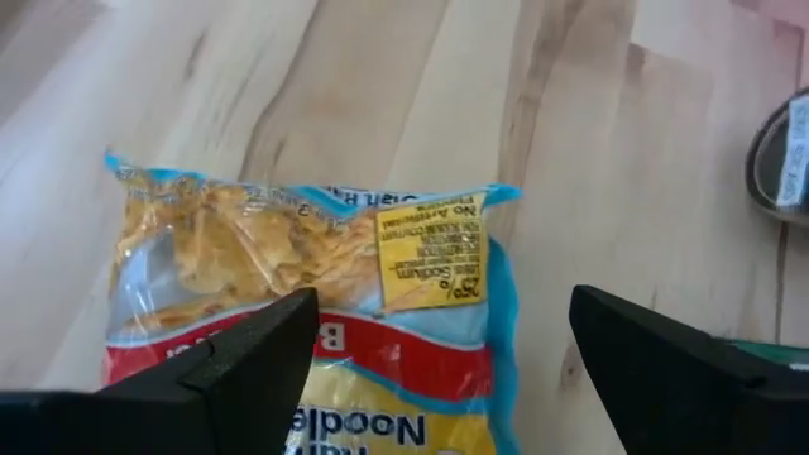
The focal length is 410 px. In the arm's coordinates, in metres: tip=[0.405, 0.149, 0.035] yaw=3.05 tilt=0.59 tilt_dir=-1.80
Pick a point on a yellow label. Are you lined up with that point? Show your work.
Yellow label: at (432, 254)
Going straight down, the gripper lands at: (443, 303)
Error right in the picture ≈ -0.003 m
Error up in the picture ≈ 0.014 m
Picture right, in the arm's axes = (cos(yaw), sin(yaw)) = (cos(3.05), sin(3.05)) = (-0.996, 0.091)
Picture up, in the arm's axes = (-sin(yaw), cos(yaw)) = (-0.091, -0.996)
Move = error right × picture right + error up × picture up = -0.003 × (-0.996, 0.091) + 0.014 × (-0.091, -0.996) = (0.002, -0.014) m
Goal = tip + move = (0.405, 0.149) + (0.002, -0.014) = (0.407, 0.135) m
Length of the move = √(0.002² + (-0.014)²) = 0.014 m
Lined up (within 0.02 m)? 0.014 < 0.02, so yes
